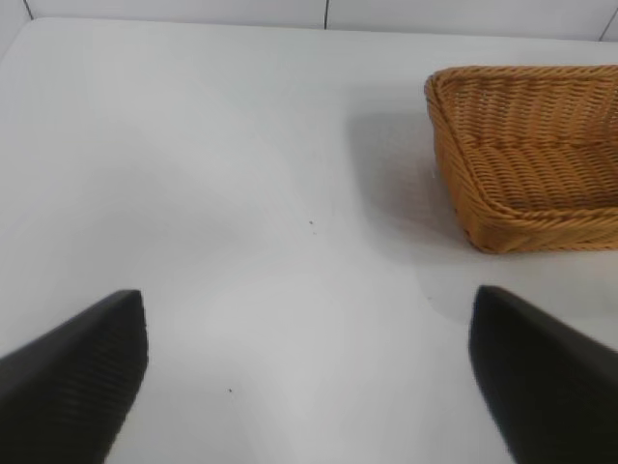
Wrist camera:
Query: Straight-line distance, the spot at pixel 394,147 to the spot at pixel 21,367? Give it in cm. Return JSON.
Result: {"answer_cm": 49.2}
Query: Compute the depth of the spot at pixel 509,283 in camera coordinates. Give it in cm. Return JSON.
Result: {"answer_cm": 44.2}
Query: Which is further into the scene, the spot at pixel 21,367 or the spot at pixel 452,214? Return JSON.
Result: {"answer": "spot at pixel 452,214"}
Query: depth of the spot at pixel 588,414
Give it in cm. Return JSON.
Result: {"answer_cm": 7.8}
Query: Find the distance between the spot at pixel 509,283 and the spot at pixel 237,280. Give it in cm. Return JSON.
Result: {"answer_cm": 23.8}
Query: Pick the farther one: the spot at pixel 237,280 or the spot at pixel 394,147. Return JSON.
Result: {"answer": "spot at pixel 394,147"}
